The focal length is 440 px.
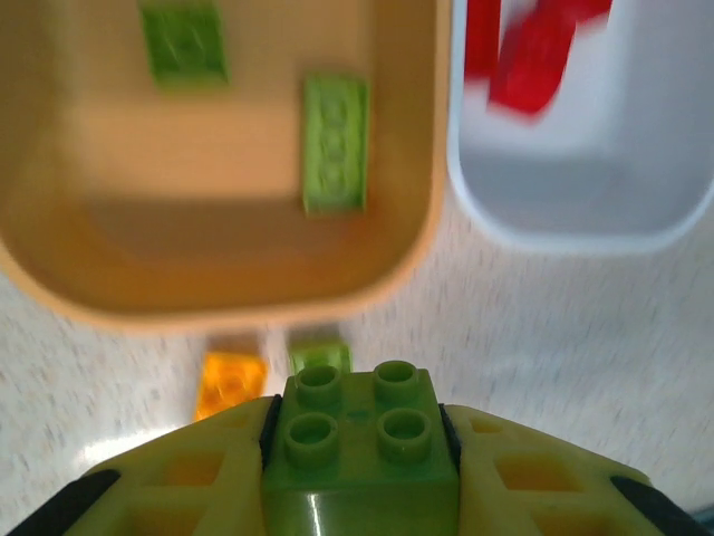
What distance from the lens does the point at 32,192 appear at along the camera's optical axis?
0.17 metres

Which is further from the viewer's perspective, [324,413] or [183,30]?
[183,30]

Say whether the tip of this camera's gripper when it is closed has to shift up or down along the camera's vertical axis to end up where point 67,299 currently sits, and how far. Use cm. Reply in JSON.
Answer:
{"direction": "up", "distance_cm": 2.3}

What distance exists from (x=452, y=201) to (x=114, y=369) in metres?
0.20

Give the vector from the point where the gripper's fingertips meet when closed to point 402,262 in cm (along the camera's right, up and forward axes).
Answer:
(1.7, 3.6, 8.5)

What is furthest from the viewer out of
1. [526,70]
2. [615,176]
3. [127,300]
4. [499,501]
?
[615,176]

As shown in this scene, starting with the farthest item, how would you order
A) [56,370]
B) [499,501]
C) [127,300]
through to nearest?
1. [56,370]
2. [127,300]
3. [499,501]

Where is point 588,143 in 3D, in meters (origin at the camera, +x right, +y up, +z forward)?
(0.145, 0.078, 0.271)

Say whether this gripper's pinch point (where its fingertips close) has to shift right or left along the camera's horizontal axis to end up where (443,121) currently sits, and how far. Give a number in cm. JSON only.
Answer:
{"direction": "right", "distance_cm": 3.3}

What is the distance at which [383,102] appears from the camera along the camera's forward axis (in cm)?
21.0

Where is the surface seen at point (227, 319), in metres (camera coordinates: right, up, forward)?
(-0.049, -0.020, 0.162)

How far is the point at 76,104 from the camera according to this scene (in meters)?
0.19

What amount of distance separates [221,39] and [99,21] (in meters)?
0.05

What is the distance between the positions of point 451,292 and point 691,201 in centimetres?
13.5

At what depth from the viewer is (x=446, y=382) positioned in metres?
0.27

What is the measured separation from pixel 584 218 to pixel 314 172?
16.2cm

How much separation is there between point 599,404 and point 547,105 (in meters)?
0.22

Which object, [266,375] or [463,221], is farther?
[463,221]

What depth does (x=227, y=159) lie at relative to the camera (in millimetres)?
211

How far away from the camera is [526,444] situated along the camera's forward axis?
0.232ft

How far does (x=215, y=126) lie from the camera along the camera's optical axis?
0.680 feet

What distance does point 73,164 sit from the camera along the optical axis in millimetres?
190

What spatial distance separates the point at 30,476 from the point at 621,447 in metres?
0.39

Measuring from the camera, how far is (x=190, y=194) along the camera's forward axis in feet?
0.69

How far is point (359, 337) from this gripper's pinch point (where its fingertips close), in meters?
0.16

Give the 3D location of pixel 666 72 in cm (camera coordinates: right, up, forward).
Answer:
(18.3, 11.6, 25.4)

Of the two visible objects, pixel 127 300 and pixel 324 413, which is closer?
pixel 324 413
